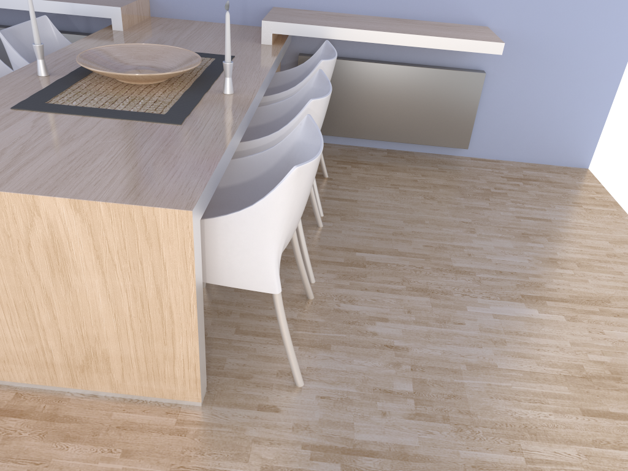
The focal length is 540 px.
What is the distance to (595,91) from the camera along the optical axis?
3.42 m

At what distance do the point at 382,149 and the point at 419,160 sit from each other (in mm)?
272

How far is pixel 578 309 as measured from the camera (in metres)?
2.33

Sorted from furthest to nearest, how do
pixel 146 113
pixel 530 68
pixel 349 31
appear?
pixel 530 68 > pixel 349 31 > pixel 146 113

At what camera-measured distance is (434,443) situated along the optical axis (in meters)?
1.69

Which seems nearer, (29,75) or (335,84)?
(29,75)

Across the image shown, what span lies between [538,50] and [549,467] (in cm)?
256

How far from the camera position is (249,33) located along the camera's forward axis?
3.18 metres

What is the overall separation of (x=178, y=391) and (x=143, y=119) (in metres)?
0.92

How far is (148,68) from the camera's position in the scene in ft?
7.70

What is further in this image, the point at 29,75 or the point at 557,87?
the point at 557,87

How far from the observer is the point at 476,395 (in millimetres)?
1871

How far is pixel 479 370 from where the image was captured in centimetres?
197

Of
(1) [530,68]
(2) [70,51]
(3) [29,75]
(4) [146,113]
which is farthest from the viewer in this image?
(1) [530,68]

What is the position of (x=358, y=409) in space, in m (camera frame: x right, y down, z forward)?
(0.15, 0.57, 1.78)

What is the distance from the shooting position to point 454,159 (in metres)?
3.66

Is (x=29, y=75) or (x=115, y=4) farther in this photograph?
(x=115, y=4)

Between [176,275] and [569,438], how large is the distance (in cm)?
134

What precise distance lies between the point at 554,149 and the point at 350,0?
1.66 metres

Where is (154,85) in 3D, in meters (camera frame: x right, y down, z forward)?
(-0.65, -0.61, 2.20)

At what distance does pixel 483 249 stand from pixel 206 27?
2036 mm

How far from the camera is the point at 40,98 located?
197 cm

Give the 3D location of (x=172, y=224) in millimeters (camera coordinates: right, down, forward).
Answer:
(-363, -27, 1391)
